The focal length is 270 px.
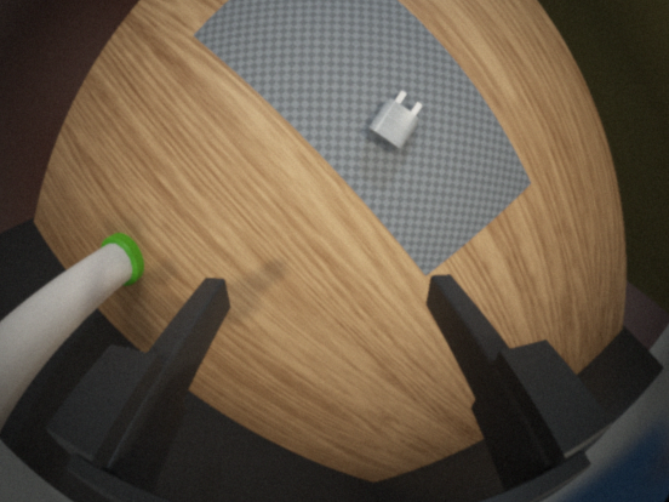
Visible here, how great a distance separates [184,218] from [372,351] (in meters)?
0.356

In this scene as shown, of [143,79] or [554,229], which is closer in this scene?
[143,79]

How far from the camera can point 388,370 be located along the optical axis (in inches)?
17.34

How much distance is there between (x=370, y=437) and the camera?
0.544 meters

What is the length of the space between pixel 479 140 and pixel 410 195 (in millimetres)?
121

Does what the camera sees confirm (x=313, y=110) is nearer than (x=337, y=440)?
Yes

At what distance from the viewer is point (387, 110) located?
0.257m

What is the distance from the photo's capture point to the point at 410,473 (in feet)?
2.157

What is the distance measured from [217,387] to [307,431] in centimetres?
23.6

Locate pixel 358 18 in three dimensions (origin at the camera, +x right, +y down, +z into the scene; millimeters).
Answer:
(33, -273, 231)

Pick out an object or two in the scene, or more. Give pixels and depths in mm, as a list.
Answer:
- plug [395,121]: 261 mm

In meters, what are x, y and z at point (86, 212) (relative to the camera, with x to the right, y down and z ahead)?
(-0.431, -0.065, 0.320)

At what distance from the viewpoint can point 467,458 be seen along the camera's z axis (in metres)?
0.579

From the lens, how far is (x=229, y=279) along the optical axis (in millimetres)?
367

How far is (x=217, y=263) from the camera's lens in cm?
35.7

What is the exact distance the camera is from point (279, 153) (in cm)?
29.9

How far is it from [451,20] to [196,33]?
1.068ft

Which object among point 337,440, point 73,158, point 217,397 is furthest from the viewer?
point 337,440
